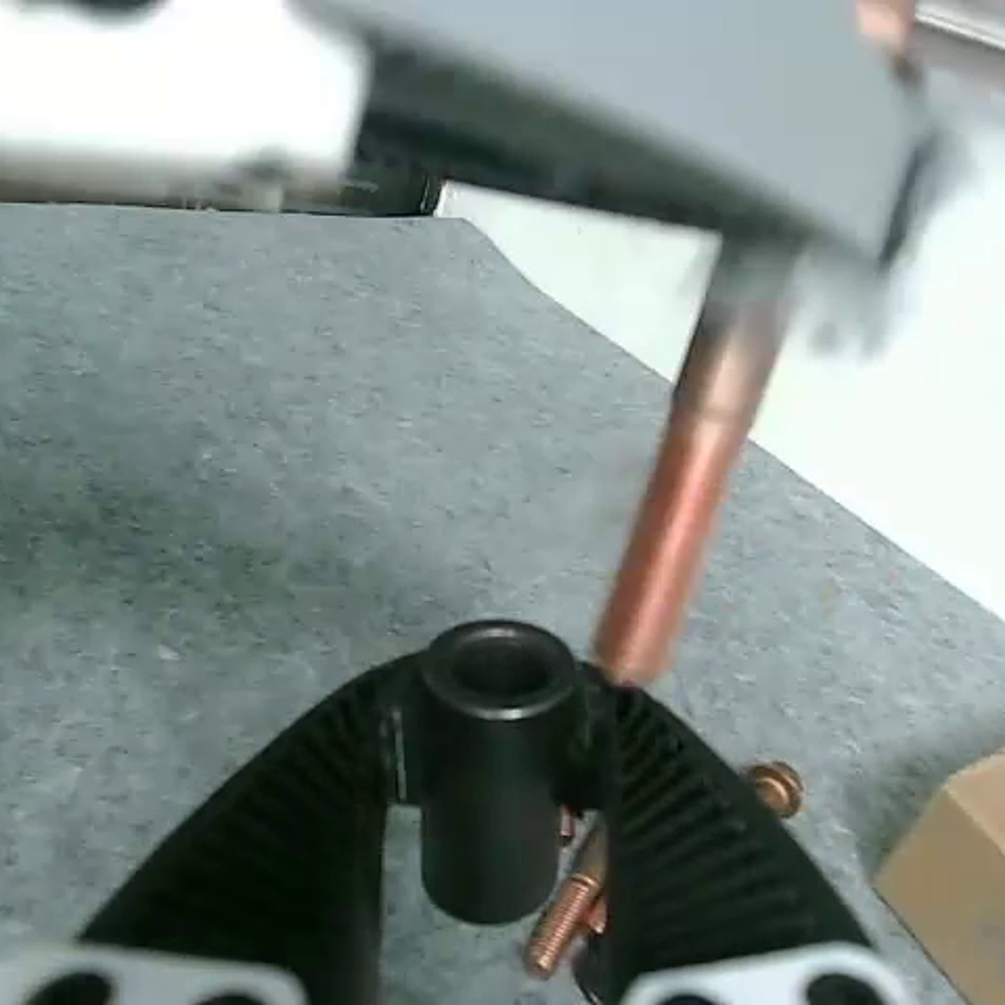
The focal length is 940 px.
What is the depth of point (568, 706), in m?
0.113
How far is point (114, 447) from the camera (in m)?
0.388
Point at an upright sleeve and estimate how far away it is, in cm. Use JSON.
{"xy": [490, 777], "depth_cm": 11.2}
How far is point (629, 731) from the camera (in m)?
0.112
